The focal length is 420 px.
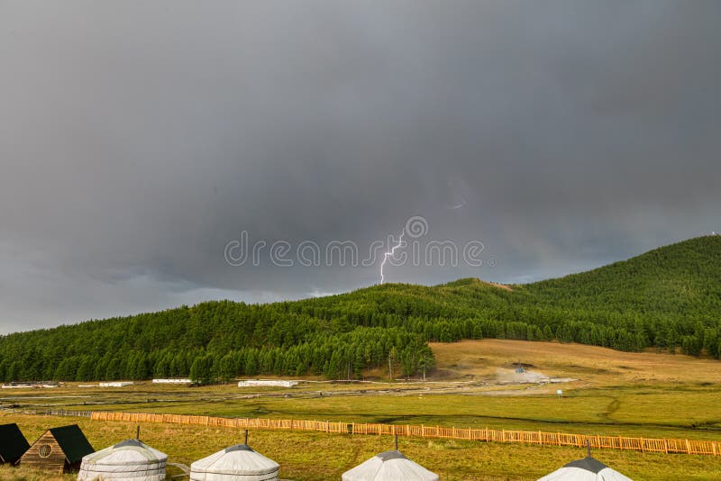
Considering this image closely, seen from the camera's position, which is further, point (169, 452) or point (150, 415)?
point (150, 415)

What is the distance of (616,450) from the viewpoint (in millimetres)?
43531

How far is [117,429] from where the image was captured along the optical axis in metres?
57.8

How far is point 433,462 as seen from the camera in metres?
39.8

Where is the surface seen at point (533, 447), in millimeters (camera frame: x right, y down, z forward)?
(18673, 22379, 45375)

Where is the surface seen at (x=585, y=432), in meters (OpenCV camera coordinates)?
(27.29, 23.36, 50.91)

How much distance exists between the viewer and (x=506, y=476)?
115 feet

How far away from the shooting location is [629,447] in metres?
44.3

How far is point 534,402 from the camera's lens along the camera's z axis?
7975cm

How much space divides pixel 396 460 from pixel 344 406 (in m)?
56.5

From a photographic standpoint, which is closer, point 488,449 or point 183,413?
point 488,449

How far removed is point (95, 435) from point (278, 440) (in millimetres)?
24884

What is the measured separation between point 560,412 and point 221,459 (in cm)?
5903

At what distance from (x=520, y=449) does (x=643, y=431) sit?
19092mm

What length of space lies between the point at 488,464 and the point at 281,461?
19985 millimetres

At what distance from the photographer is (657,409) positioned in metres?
69.2

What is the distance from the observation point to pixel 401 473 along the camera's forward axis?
24047 mm

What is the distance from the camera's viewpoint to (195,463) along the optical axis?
29.6 meters

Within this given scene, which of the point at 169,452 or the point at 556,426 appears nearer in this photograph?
the point at 169,452

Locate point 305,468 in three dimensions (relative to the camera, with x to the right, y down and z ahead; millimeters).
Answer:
(-4973, 20837, 38250)

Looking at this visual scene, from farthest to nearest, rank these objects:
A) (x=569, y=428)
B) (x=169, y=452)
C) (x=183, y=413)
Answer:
1. (x=183, y=413)
2. (x=569, y=428)
3. (x=169, y=452)

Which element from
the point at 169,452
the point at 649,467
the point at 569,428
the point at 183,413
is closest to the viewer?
the point at 649,467

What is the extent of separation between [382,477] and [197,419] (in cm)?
4595
